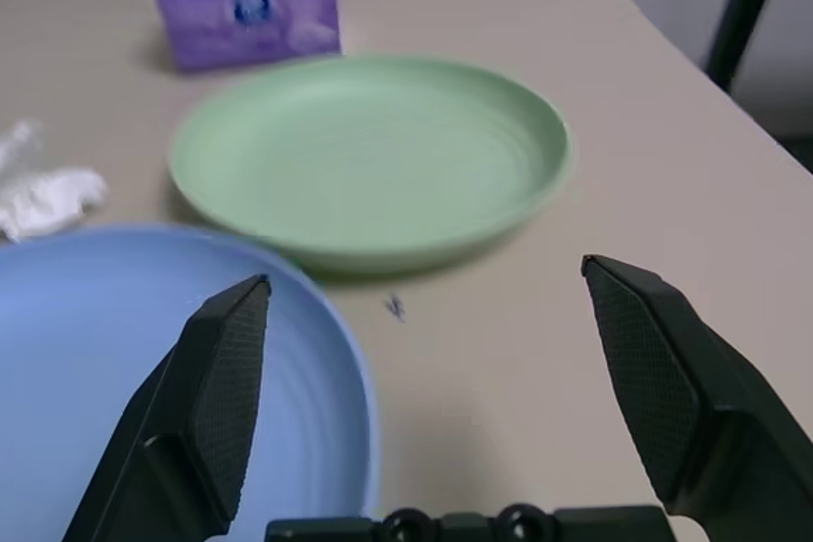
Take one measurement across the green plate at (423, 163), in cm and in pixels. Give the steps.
Real size ≈ 18.4 cm
Opposite edges: (171, 163), (569, 163)
Size in the image = 569 - 171 = 398 px
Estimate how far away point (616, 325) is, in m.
0.109
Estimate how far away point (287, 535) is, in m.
0.064
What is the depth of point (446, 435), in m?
0.179
